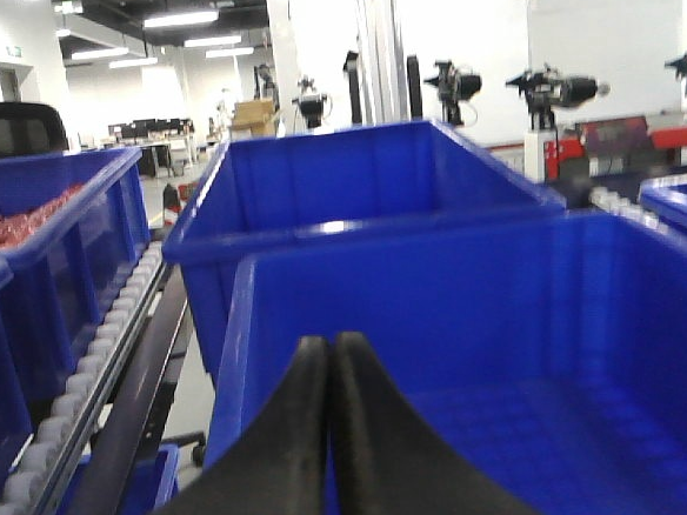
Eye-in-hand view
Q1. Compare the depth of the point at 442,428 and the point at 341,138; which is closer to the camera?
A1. point at 442,428

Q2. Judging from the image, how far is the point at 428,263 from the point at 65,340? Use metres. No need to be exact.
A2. 0.39

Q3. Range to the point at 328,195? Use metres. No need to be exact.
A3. 0.92

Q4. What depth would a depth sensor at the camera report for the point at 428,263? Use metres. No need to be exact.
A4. 0.49

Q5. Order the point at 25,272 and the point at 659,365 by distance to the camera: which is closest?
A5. point at 659,365

